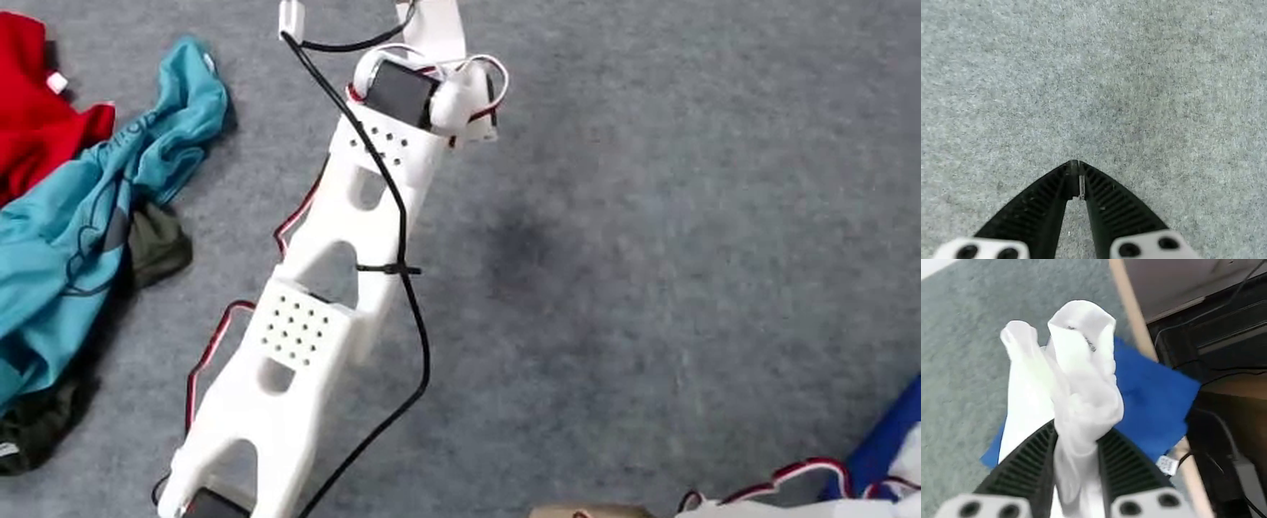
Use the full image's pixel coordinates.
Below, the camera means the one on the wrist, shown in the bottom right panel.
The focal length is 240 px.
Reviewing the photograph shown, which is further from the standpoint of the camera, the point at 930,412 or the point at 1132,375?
the point at 930,412

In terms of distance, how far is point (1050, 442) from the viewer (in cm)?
10.7

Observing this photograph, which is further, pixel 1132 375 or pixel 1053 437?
pixel 1132 375

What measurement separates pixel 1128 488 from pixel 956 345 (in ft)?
0.881

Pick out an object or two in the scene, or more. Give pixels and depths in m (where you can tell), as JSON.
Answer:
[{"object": "bunched white shirt", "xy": [1078, 383]}, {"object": "blue shirt", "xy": [1153, 399], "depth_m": 0.240}]

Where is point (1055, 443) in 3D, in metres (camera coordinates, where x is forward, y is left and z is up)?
(0.111, 0.016, -0.027)

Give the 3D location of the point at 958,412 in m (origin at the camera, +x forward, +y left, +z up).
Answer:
(0.296, 0.158, -0.033)

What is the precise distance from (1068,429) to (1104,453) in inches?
0.84

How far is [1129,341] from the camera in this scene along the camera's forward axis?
24.8cm

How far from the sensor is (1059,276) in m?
0.256

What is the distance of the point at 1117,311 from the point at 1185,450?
152 mm

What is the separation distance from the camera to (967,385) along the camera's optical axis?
28.4 centimetres

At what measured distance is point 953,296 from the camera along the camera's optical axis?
0.902 ft

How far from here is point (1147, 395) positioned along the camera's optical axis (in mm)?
241

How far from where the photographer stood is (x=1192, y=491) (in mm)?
238

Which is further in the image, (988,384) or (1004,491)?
(988,384)

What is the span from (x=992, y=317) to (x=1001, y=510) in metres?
0.241

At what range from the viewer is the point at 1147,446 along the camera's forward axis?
235 mm
